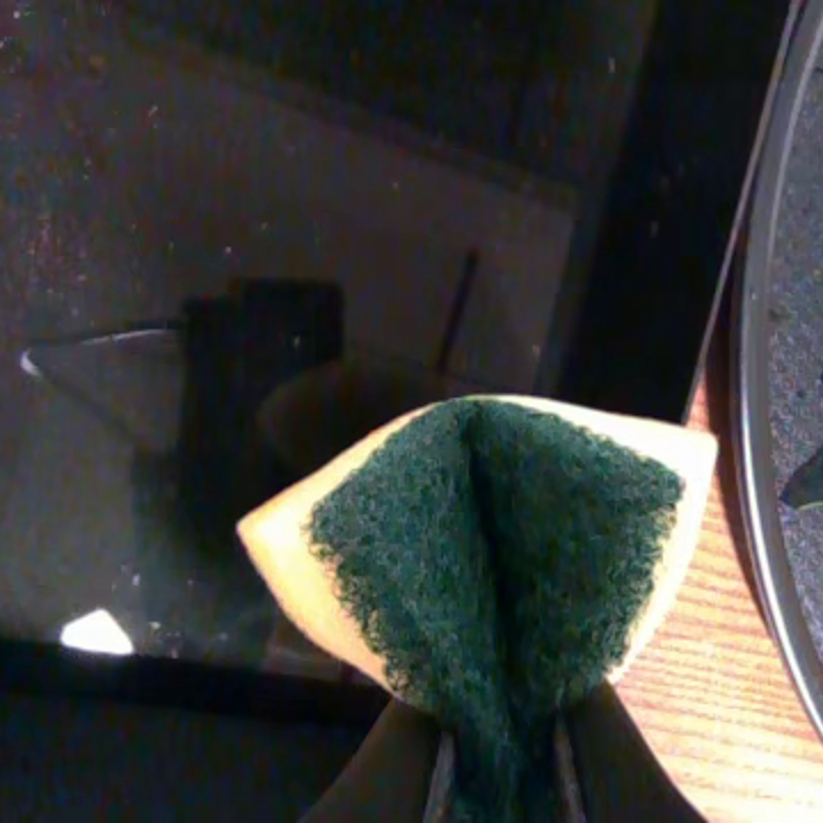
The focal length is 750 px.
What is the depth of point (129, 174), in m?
0.140
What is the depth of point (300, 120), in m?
0.147
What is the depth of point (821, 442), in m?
0.190
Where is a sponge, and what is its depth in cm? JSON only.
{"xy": [492, 529], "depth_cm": 8.6}
